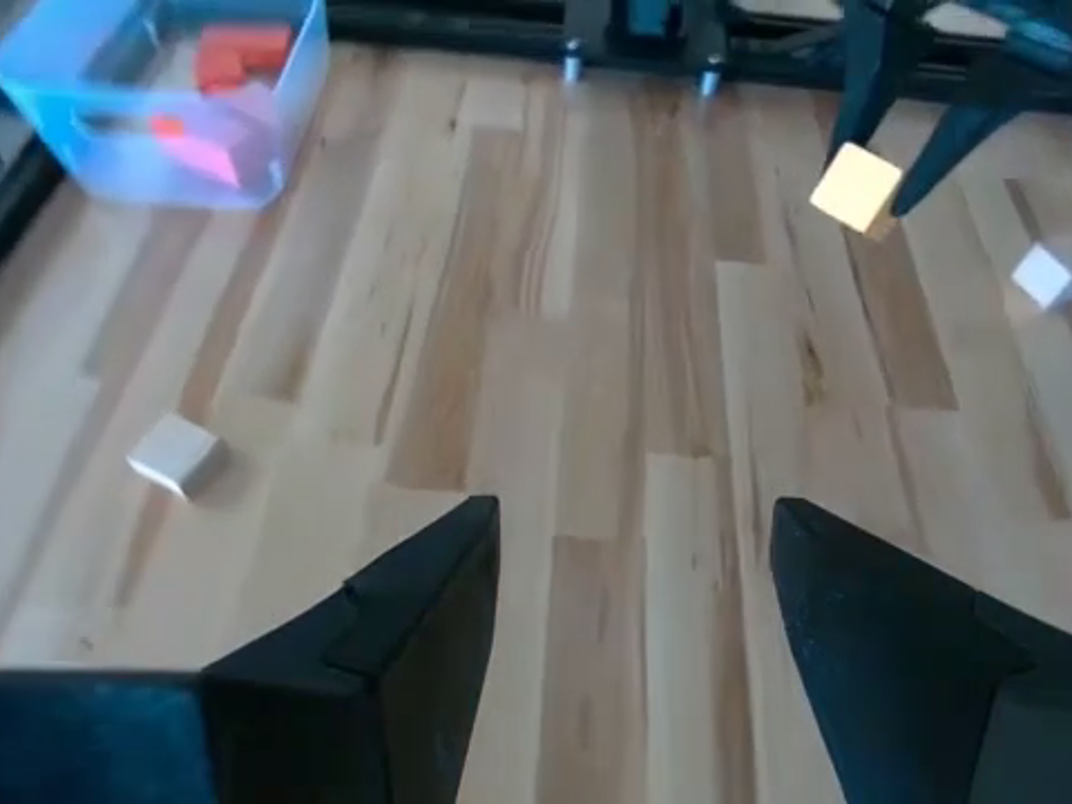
Is the cube at (177, 456) narrow enough to fit between fingers that open to 0.05 m? Return a boolean.
Answer: True
Left or right: in which direction does the cube at (177, 456) need to move to be horizontally centred, with the camera kept still?
Answer: Right.
